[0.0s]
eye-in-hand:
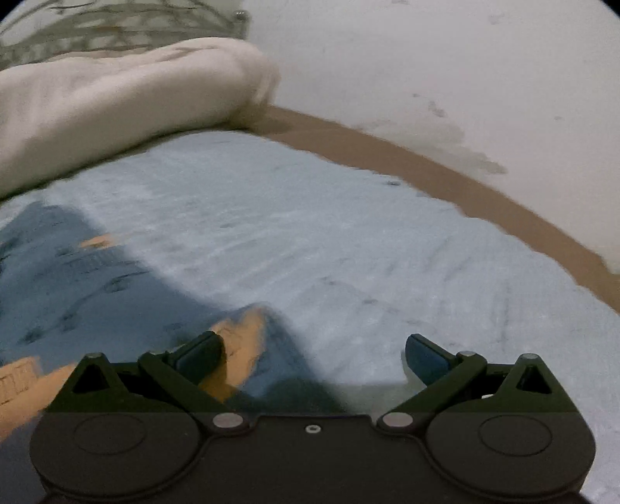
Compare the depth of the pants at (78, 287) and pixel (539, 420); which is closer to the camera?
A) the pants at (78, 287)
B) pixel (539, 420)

B

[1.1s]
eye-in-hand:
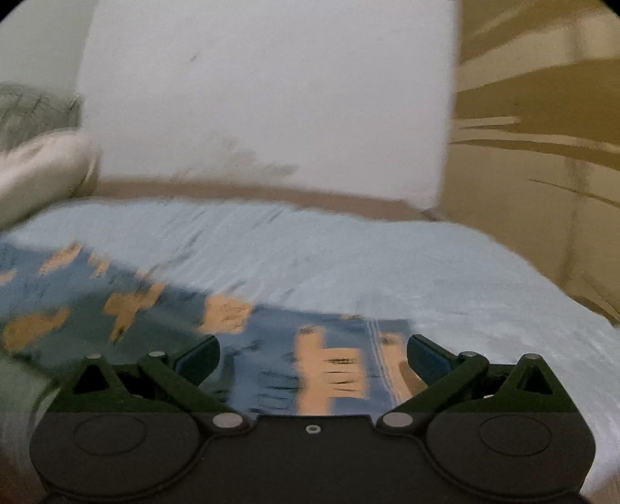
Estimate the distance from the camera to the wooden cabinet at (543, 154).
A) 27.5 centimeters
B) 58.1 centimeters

B

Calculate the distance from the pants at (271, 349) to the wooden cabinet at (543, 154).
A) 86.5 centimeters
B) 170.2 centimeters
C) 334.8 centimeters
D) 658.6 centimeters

A

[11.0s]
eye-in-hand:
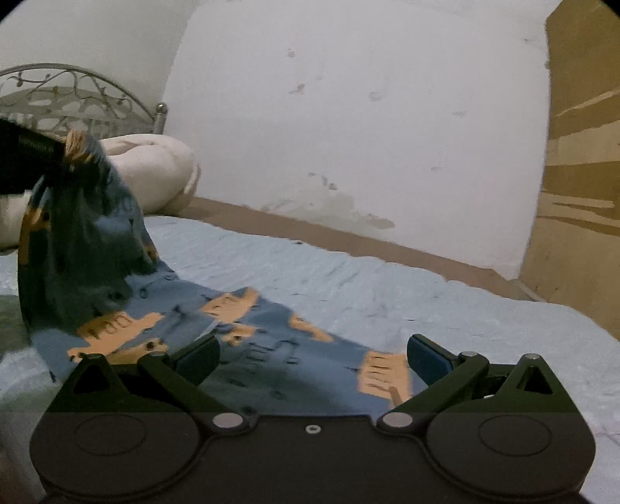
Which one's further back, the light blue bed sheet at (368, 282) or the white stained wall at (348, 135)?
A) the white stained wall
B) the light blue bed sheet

A

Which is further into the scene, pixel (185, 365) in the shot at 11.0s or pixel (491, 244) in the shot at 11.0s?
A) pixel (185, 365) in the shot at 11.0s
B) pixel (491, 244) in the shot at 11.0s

B

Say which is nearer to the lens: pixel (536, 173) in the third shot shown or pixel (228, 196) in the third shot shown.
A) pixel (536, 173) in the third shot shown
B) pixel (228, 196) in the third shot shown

A

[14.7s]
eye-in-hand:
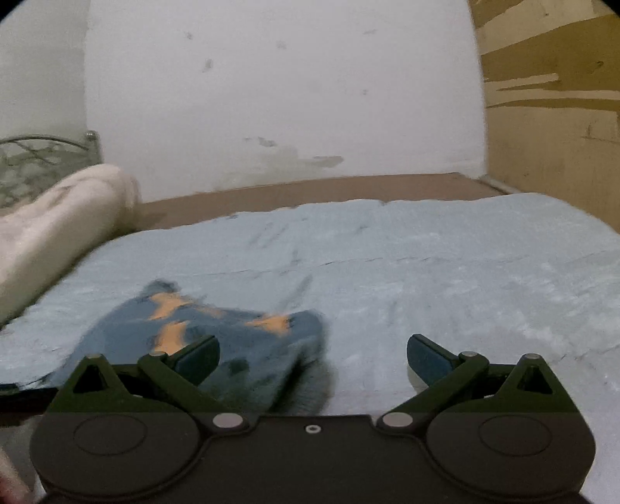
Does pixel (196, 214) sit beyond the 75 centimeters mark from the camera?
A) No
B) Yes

B

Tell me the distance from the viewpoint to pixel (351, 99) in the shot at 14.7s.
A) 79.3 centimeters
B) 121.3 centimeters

B

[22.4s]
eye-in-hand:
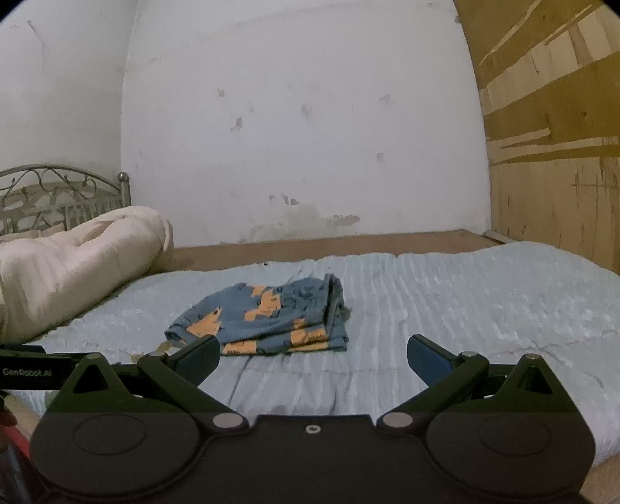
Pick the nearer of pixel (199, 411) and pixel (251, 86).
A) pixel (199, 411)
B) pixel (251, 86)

A

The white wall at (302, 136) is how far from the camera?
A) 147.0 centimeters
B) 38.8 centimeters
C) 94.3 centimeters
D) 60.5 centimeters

A

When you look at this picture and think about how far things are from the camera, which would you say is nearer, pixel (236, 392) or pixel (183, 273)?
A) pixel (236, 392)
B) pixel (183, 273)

A

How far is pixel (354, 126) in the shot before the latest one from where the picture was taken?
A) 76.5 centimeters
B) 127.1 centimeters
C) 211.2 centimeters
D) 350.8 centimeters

B

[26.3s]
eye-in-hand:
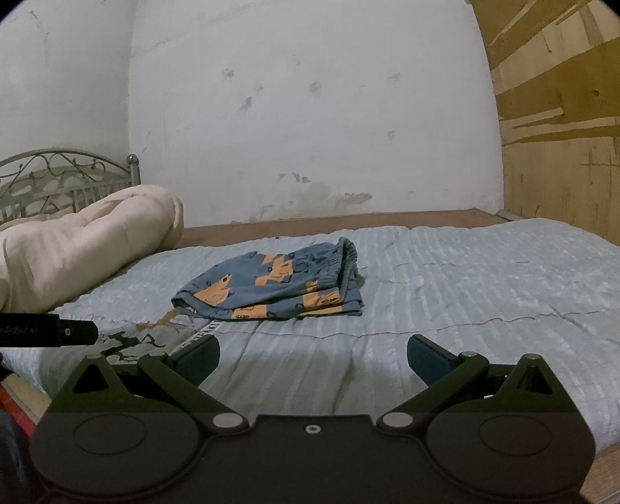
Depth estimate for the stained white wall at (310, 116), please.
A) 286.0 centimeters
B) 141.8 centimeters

B

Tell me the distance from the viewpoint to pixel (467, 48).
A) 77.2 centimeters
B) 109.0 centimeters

B

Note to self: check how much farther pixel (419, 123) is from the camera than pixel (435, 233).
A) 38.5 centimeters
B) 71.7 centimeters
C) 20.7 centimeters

B

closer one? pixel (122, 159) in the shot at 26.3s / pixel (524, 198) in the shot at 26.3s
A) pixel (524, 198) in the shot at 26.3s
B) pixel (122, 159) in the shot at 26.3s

A

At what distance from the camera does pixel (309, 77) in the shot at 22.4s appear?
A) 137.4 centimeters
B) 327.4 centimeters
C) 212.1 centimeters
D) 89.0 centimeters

A

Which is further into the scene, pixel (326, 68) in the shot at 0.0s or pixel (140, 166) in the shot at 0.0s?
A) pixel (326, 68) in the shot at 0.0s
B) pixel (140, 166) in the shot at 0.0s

A

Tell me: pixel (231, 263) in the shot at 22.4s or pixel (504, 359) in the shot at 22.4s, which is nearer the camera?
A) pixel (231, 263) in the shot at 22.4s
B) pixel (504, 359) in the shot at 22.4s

B

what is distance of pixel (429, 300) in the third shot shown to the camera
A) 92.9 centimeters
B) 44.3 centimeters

B

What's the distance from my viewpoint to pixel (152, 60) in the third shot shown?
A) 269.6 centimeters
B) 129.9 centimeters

B

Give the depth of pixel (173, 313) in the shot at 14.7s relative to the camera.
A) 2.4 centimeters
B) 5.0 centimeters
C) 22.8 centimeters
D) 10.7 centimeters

C

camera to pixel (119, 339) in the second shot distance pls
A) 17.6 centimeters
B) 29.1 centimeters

A

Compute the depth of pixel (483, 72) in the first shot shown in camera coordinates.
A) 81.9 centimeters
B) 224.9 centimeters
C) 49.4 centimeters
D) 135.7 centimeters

A

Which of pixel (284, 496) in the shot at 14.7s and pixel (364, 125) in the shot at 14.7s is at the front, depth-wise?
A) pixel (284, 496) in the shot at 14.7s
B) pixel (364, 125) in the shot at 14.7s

A

